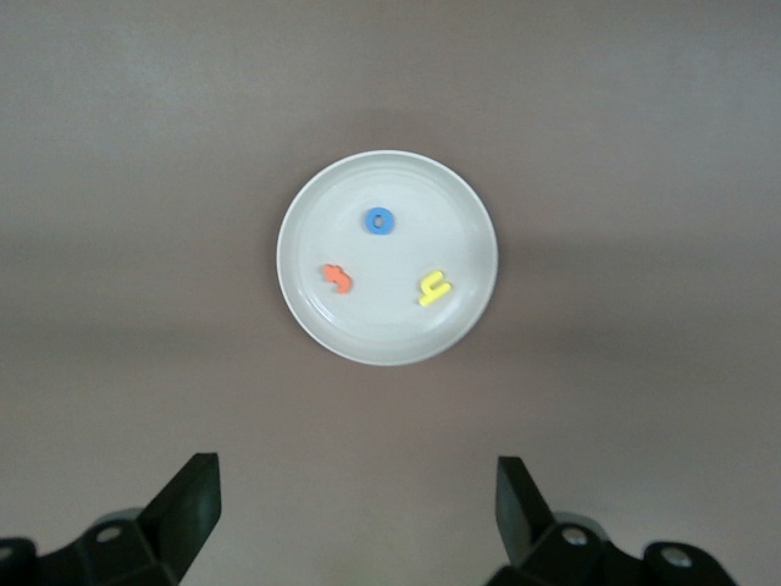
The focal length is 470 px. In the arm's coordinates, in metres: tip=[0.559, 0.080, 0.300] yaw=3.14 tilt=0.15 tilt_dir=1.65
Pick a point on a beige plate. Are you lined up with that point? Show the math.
Beige plate: at (305, 305)
Spot straight below the gripper: (374, 276)
Offset right in the image ≈ -0.065 m
Offset up in the image ≈ -0.025 m
Image right, in the arm's axes = (cos(yaw), sin(yaw)) = (cos(3.14), sin(3.14)) = (-1.000, 0.002)
Image up, in the arm's axes = (-sin(yaw), cos(yaw)) = (-0.002, -1.000)
Move = offset right * image right + offset up * image up = -0.065 * (-1.000, 0.002) + (-0.025) * (-0.002, -1.000) = (0.065, 0.025) m
Target = tip + move = (0.559, 0.080) + (0.065, 0.025) = (0.624, 0.105) m
Distance to move = sqrt(0.065^2 + 0.025^2) = 0.070 m
Lined up (within 0.02 m)? 0.070 >= 0.02, so no
